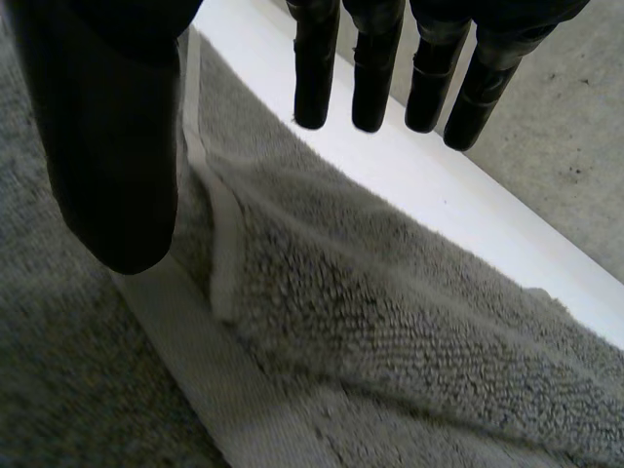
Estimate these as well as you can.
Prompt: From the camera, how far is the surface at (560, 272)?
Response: 17.1 in or so.

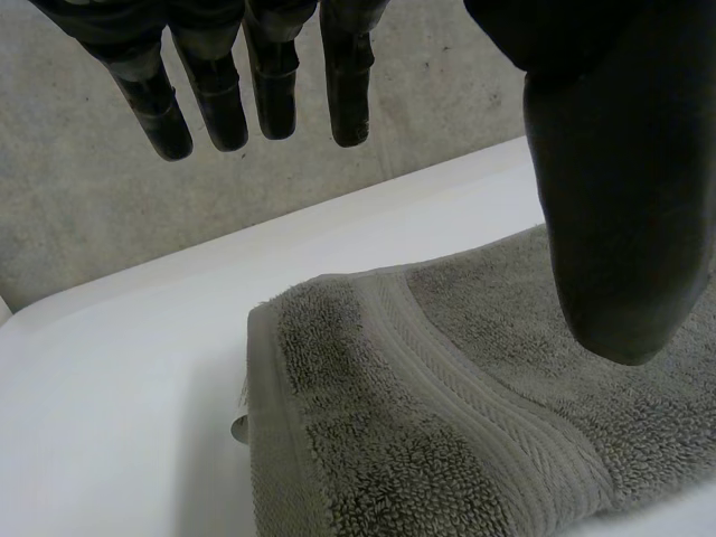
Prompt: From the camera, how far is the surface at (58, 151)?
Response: 21.8 in or so.

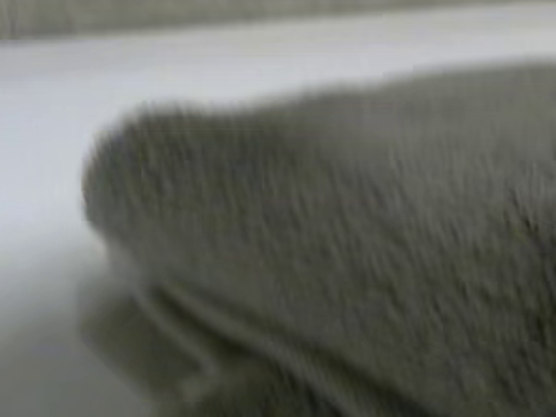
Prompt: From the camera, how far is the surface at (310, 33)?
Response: 26.4 in or so.

